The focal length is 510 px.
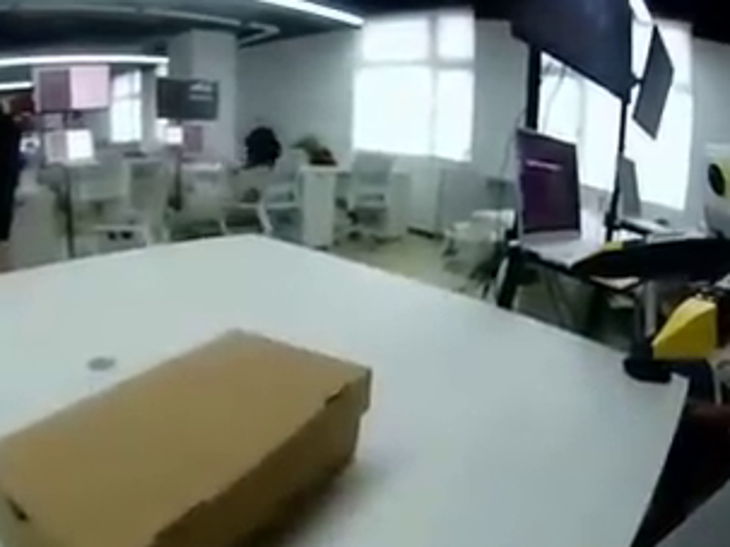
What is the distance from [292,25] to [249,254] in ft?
19.379

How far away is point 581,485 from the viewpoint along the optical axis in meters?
0.450

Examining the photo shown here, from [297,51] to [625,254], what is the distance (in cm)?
665.1

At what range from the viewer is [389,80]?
5652 millimetres

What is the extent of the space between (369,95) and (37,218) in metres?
4.134

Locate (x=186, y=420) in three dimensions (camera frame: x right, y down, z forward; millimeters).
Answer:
(-124, 103, 330)

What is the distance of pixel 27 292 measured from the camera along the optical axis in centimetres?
81.8

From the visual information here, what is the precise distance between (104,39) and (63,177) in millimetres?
3491

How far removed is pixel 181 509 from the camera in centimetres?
24.3

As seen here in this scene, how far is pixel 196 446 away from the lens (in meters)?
0.301

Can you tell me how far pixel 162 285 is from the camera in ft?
3.008

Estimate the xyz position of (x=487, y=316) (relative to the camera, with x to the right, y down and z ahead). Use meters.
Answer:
(0.227, 0.073, 0.917)

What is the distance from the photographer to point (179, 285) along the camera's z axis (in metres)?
0.926

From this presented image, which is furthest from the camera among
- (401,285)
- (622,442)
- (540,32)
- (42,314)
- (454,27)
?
(454,27)

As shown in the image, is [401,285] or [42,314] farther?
[401,285]

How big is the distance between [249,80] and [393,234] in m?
3.218

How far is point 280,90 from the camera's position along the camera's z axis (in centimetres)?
642.2

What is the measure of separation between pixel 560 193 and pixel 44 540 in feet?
3.912

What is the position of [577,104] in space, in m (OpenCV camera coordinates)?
(2.152, -1.686, 4.550)

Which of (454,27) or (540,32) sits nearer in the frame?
(540,32)

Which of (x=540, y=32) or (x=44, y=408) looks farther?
(x=540, y=32)

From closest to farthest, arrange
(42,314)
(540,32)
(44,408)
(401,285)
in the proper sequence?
(44,408)
(42,314)
(540,32)
(401,285)

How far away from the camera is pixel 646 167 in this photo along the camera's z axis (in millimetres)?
4169
